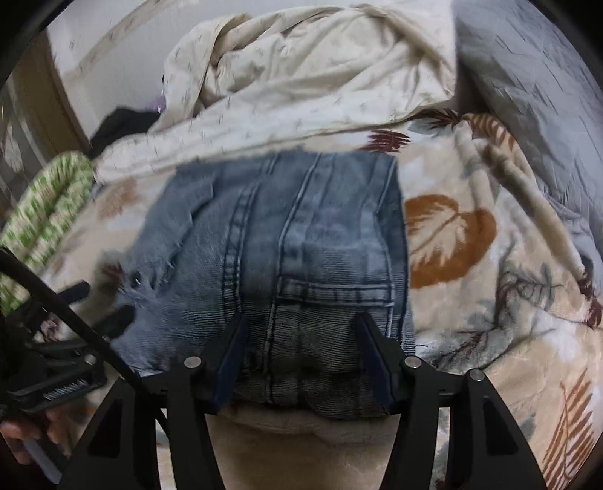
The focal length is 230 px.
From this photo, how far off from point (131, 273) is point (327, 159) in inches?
7.23

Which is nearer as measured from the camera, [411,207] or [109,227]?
[411,207]

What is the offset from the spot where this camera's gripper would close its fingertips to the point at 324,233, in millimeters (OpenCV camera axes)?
(13, -52, 6)

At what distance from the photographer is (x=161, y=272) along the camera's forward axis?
0.463ft

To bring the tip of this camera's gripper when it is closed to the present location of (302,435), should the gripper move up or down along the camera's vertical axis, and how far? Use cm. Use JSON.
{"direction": "down", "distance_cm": 6.0}

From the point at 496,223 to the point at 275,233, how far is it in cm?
21.3

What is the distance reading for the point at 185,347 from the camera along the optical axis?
0.108m

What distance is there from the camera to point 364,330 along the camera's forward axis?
0.096 metres

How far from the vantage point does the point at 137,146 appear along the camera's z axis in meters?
0.391

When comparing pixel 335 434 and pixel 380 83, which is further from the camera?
pixel 380 83

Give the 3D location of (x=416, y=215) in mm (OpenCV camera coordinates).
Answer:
(113, -43, 203)

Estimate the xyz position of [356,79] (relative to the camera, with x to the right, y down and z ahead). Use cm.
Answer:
(9.9, -32.0, 31.1)

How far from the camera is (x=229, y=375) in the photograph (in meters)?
0.076

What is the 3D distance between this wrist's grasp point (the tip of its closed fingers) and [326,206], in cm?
7.5

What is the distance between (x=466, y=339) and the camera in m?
0.118

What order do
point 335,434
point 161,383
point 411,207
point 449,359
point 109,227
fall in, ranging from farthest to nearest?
point 109,227
point 411,207
point 449,359
point 335,434
point 161,383

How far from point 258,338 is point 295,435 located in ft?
0.202

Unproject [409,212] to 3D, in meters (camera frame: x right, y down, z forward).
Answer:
(0.106, -0.045, 0.206)

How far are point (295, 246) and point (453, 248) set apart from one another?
14.8 centimetres

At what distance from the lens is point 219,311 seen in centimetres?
11.5

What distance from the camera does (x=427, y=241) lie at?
186 mm

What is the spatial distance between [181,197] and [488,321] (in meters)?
0.271

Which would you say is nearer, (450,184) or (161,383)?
(161,383)

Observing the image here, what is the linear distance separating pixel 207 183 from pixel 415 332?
204mm

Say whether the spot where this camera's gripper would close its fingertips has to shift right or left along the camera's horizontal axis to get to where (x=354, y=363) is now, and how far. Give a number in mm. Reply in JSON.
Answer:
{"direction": "right", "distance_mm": 24}

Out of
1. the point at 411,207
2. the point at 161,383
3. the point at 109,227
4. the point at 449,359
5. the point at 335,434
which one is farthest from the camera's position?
the point at 109,227

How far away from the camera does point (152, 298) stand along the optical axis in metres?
0.133
